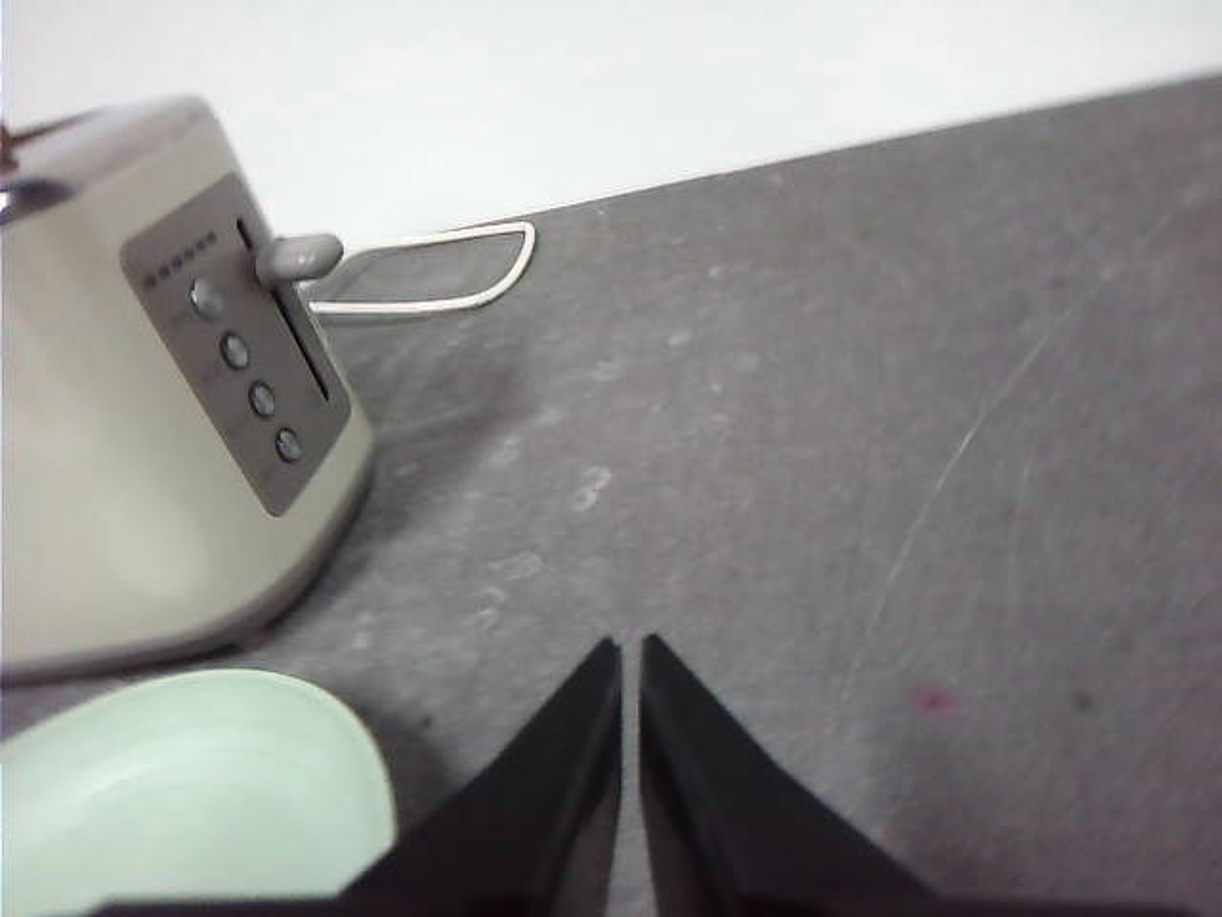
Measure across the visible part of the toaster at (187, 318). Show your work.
Physical span ≈ 20.6 cm
Edges: (187, 98), (187, 652)
Span in the image = 652 − 98 = 554 px
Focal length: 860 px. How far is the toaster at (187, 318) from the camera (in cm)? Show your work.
Depth = focal length × physical span / span in the image = 860 × 20.6 / 554 = 32.0 cm
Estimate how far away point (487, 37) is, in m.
0.645
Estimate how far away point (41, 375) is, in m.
0.263
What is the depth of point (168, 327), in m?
0.287
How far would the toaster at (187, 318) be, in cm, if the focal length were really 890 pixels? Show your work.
Depth = focal length × physical span / span in the image = 890 × 20.6 / 554 = 33.1 cm
